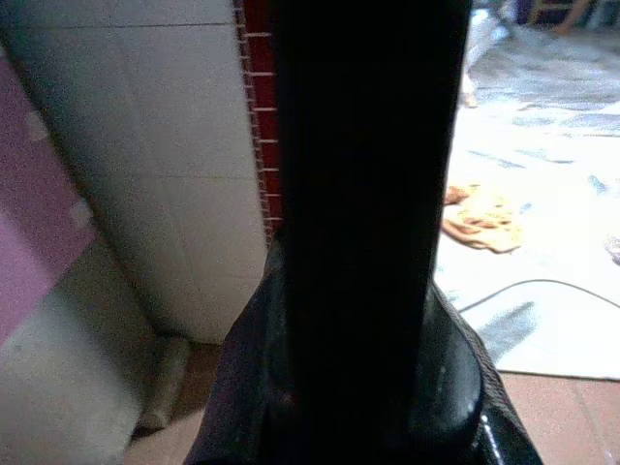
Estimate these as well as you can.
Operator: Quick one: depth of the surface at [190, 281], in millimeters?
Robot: 869 millimeters
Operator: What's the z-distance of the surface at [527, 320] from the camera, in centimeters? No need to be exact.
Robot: 101 centimeters
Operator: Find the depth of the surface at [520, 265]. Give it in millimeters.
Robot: 1161 millimeters
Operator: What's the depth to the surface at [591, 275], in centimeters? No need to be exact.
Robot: 111 centimeters
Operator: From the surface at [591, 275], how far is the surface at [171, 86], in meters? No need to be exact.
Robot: 1.17 meters
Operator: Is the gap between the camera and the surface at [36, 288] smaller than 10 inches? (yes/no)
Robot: no
